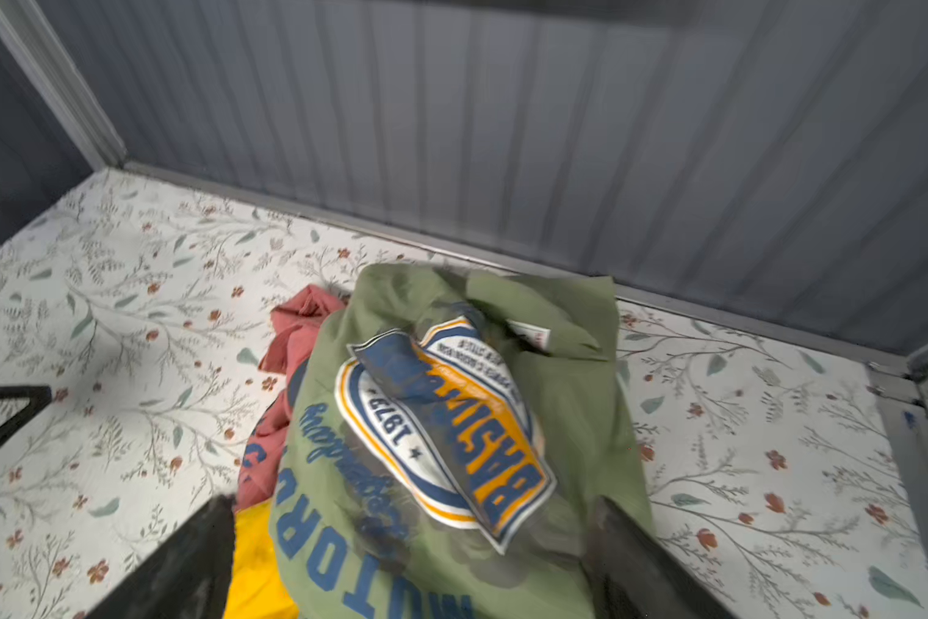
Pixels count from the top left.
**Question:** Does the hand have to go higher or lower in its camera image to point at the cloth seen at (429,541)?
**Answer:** Needs to go down.

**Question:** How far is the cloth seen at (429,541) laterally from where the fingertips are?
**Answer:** Should be 0.5 inches to the right.

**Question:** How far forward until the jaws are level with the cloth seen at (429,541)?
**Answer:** It's 3.3 inches.

